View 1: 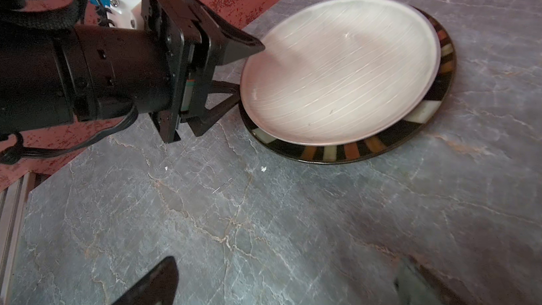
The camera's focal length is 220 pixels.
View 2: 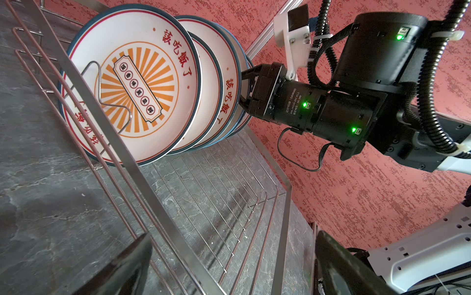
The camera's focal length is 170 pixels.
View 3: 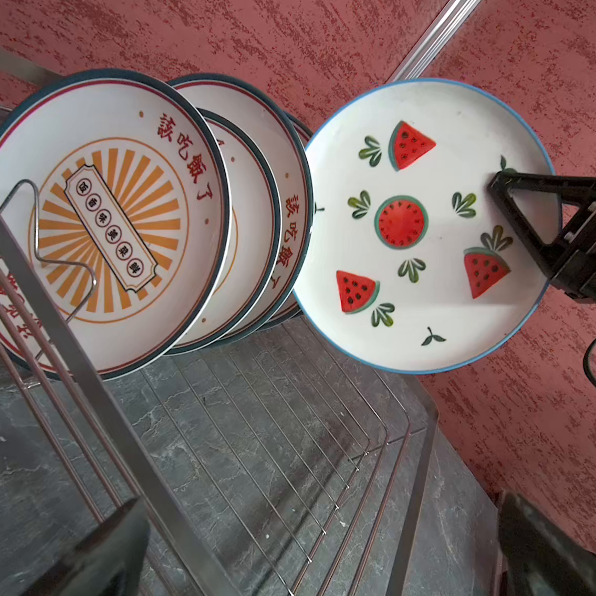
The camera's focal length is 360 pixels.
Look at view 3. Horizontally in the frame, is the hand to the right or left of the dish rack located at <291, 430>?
right
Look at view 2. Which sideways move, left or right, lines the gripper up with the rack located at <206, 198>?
left
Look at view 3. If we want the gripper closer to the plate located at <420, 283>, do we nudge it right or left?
right
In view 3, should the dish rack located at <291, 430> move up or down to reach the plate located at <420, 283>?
up
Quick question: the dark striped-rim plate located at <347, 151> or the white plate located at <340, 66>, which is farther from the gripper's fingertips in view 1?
the white plate
